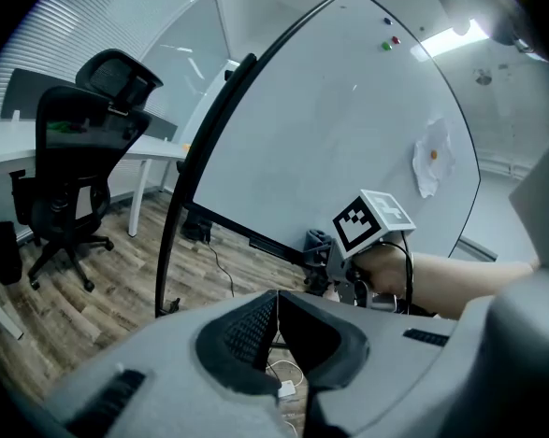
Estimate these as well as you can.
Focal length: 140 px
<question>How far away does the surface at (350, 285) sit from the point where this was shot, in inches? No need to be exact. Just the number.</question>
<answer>7</answer>
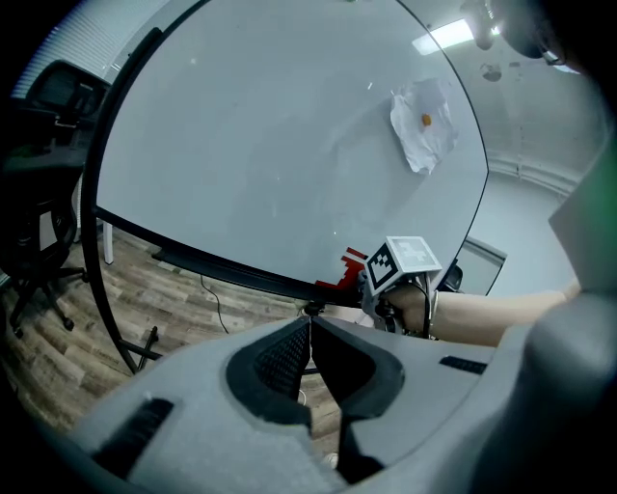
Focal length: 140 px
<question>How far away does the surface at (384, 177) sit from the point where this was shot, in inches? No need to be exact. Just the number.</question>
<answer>10</answer>
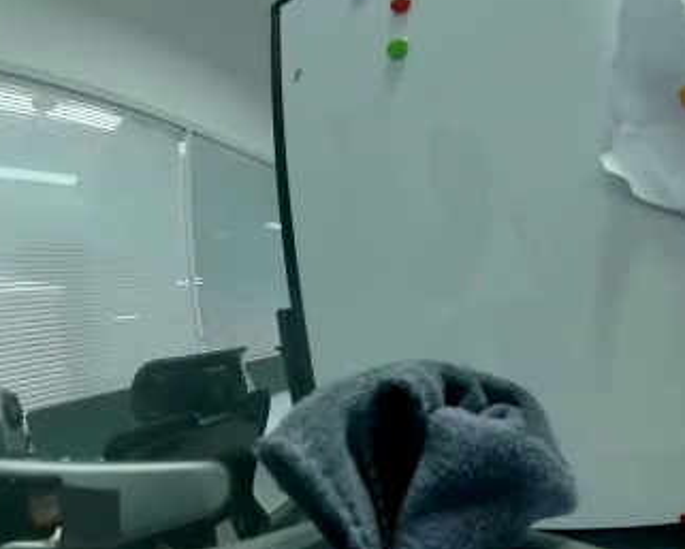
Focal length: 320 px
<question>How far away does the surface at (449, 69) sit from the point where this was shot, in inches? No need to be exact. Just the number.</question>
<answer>15</answer>
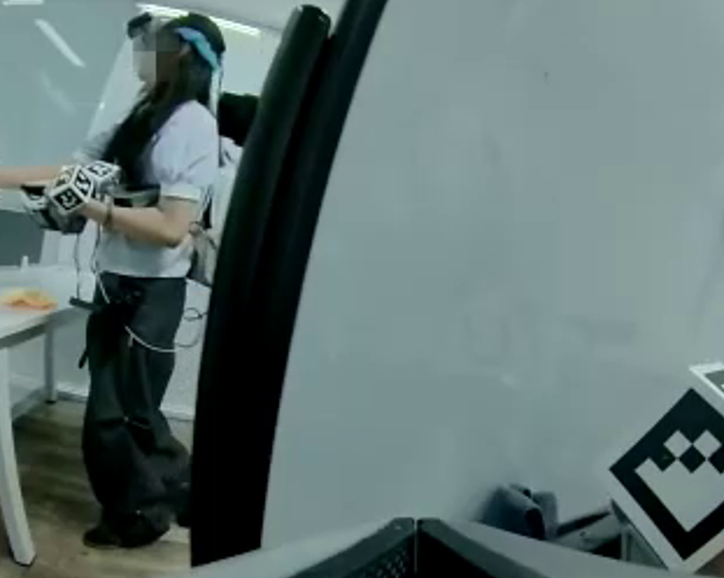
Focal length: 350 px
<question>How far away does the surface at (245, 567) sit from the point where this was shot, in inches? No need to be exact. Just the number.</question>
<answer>3</answer>
